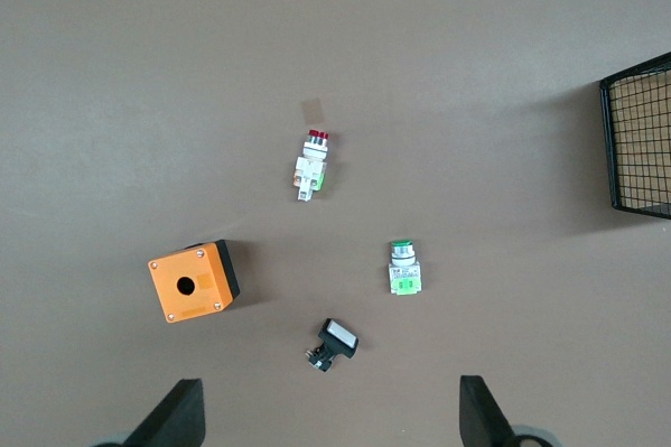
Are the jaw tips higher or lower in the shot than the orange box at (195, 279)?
Lower.
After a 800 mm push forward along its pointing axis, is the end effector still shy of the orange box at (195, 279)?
No.
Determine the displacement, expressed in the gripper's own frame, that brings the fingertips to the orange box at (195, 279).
Left by 180 mm; down by 31 mm; forward by 327 mm.
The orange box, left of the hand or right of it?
Left.
